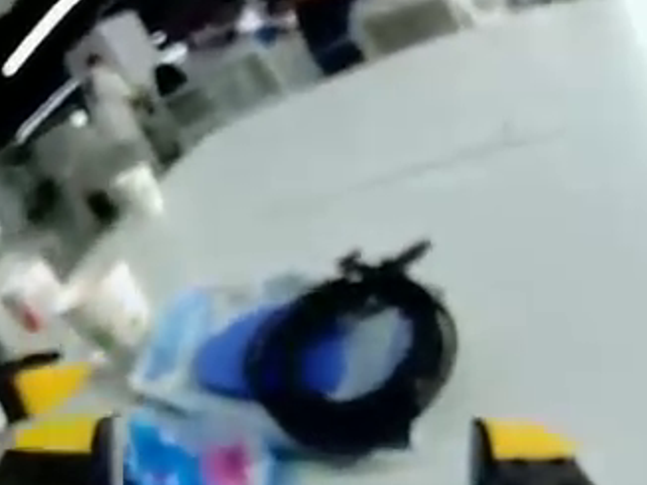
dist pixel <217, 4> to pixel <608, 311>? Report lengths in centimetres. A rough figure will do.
about 468 cm
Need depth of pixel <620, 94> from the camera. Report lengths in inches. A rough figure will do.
about 13 in
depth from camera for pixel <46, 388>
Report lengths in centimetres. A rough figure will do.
about 21 cm
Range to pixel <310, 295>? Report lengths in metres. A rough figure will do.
about 0.25 m
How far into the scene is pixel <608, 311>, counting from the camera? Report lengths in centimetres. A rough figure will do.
about 17 cm
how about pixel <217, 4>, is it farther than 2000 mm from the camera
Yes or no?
yes
